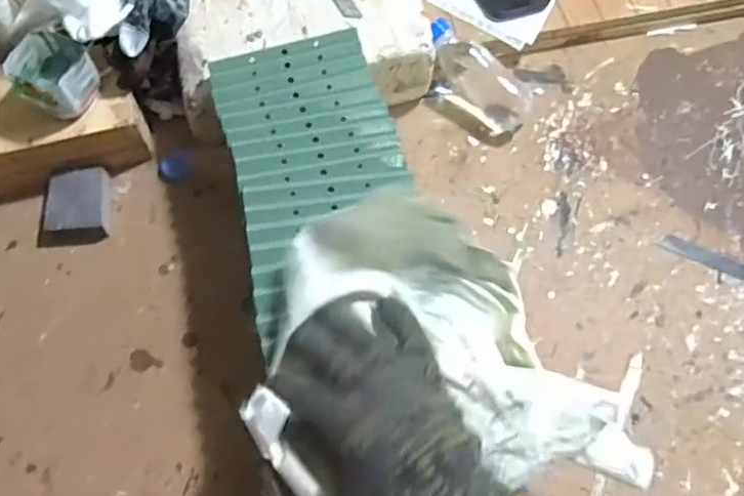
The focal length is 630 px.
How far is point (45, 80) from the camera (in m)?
0.566
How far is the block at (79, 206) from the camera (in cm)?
62.8
